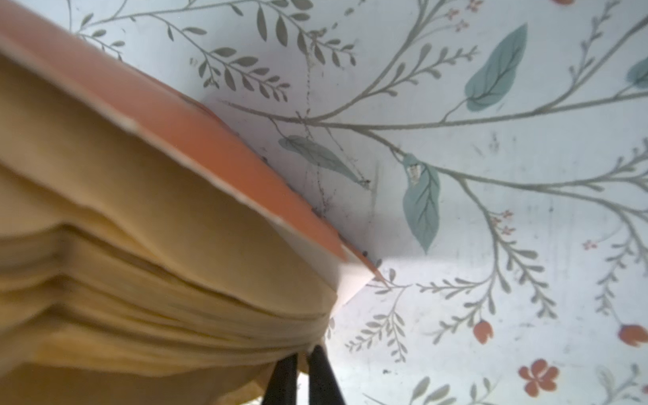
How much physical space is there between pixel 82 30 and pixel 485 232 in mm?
203

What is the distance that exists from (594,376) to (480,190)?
0.092 metres

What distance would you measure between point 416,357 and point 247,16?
0.535ft

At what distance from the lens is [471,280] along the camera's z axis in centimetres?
12.3

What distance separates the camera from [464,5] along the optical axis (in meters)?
0.107

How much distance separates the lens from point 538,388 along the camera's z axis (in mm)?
127

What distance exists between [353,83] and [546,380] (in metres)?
0.150

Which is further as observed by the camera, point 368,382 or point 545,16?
point 368,382

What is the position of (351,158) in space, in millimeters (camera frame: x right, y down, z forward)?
(11, -18, 119)

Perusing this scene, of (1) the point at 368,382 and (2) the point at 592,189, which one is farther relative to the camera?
(1) the point at 368,382

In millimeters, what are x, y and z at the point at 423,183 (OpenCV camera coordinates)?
(42, -8, 118)

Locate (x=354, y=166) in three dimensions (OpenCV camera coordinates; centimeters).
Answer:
(1.3, -1.5, 11.9)

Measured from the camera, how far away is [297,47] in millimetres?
114

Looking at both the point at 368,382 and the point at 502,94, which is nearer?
the point at 502,94

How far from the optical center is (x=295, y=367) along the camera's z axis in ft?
0.281

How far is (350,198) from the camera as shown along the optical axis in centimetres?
12.1

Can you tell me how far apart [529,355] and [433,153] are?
95 mm

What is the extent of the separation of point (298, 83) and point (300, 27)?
0.067 ft

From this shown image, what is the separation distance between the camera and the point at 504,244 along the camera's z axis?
11.9 cm

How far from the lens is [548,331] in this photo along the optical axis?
0.123 metres

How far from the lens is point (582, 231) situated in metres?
0.116
